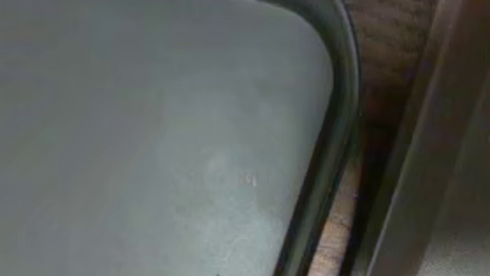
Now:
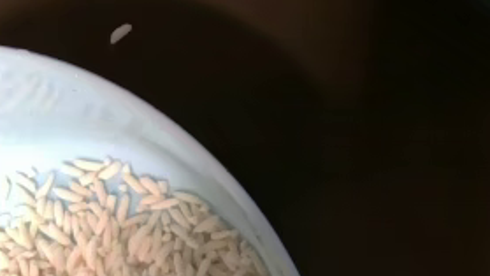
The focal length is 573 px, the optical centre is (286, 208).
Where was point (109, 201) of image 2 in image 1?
out of view
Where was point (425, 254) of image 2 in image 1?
out of view
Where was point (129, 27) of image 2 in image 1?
out of view
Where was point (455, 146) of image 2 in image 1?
out of view
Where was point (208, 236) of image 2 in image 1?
out of view
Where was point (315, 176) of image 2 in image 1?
out of view
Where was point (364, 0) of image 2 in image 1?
out of view
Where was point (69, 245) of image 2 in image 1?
out of view
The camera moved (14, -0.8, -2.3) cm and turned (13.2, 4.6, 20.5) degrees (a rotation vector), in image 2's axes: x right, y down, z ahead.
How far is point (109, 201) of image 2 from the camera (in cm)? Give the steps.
Same point in image 1: out of view, so can't triangulate
Depth by eye ≈ 12.0 cm
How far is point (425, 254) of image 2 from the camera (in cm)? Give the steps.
Same point in image 1: out of view, so can't triangulate
Depth by eye ≈ 12.4 cm
